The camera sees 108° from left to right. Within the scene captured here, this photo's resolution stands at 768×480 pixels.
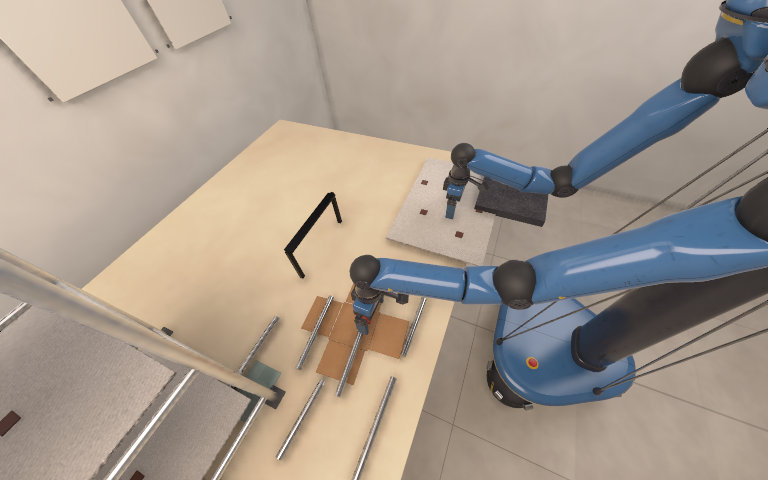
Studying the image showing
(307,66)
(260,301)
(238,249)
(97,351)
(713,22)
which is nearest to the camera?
(97,351)

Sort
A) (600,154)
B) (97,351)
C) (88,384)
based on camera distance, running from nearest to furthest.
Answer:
(88,384), (97,351), (600,154)

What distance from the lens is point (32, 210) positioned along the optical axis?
102.0cm

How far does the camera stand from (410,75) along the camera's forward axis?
2009 millimetres

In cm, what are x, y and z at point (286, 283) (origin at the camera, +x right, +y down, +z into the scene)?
(-32.4, 14.5, 93.1)

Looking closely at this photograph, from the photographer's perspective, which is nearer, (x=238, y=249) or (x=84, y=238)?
(x=238, y=249)

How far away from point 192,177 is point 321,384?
139.7cm

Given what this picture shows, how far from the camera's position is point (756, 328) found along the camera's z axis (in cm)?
144.0

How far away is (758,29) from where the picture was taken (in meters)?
0.483

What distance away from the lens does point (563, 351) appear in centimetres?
118.3

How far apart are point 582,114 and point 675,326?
150.3cm

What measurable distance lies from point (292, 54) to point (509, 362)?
2.269 meters

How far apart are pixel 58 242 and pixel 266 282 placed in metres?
0.919

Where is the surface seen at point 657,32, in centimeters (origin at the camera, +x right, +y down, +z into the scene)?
(134.7, -102.2, 137.9)

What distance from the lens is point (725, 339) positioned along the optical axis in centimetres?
141.8

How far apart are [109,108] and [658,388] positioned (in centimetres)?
269.9

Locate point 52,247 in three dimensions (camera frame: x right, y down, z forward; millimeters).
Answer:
(-1297, 29, 1096)

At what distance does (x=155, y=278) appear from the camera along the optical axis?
38.52 inches

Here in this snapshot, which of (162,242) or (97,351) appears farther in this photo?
(162,242)

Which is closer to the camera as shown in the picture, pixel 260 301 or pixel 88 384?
pixel 88 384

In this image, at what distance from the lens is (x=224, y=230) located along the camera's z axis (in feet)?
3.596

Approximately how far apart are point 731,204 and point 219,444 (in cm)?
101.8

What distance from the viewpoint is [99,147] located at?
1.141m
